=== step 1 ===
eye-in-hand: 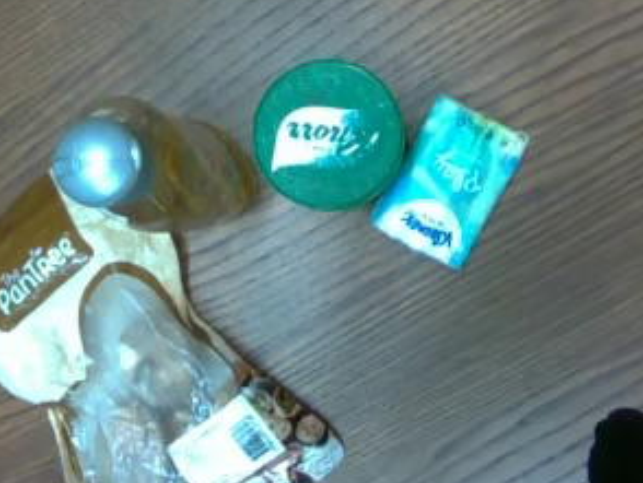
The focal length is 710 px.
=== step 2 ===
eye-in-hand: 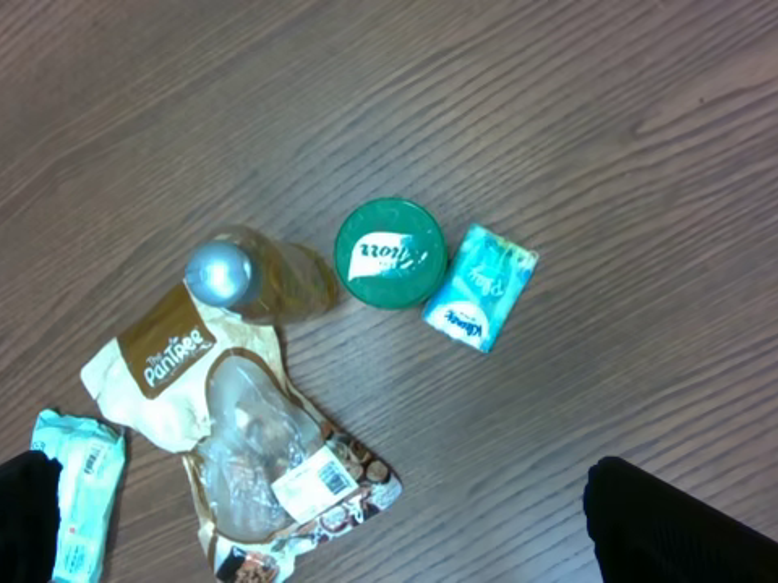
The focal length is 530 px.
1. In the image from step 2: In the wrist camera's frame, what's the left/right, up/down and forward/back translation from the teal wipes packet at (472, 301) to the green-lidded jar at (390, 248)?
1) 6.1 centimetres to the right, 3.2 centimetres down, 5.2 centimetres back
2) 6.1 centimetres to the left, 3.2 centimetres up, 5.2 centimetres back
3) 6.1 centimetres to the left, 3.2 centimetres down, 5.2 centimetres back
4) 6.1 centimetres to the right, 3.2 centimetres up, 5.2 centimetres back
2
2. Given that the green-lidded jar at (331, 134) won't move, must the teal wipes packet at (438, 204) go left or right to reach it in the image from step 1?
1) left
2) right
1
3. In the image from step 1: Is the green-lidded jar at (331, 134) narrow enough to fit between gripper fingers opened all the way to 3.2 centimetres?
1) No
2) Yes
1
